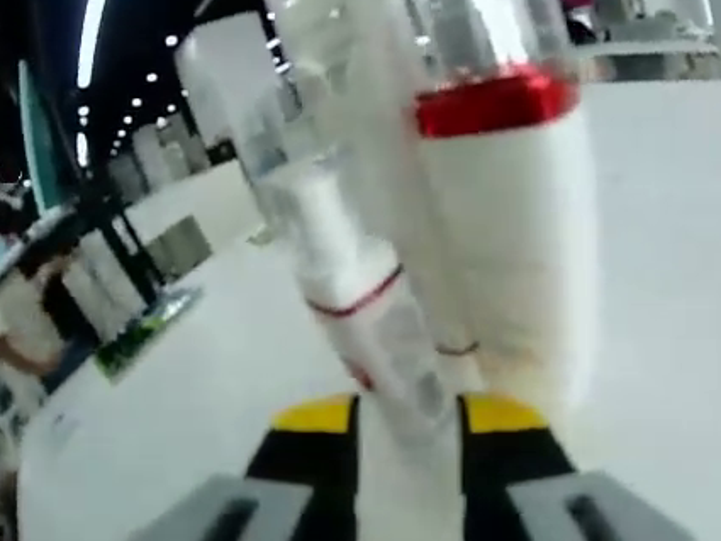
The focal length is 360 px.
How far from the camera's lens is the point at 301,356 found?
0.225m

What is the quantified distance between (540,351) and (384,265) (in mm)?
54

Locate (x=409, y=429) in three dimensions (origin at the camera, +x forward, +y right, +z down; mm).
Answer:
(133, 18, 65)

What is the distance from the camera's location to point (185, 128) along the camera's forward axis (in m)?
4.534

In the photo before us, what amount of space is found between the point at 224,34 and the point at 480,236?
4.891 m

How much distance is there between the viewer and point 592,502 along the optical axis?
44 mm

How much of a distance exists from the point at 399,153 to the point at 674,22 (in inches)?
185.08

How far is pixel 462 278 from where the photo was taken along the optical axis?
9.9 centimetres

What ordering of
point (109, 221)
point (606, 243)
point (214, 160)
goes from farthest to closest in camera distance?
point (214, 160) > point (109, 221) > point (606, 243)

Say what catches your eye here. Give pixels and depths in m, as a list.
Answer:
- tall tube (343, 39): 0.086 m
- small pump bottle (368, 328): 0.104 m
- larger bottle (504, 226): 0.076 m

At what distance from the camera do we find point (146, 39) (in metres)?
3.126

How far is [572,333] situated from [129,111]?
18.934ft

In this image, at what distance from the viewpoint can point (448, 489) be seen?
116 mm

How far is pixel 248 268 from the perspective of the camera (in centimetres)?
39.1

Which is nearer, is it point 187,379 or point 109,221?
point 187,379

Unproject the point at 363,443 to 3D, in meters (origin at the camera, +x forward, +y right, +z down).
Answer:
(0.151, -0.001, 0.080)

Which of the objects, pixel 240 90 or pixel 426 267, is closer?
pixel 426 267

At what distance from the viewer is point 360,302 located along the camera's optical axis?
0.100m
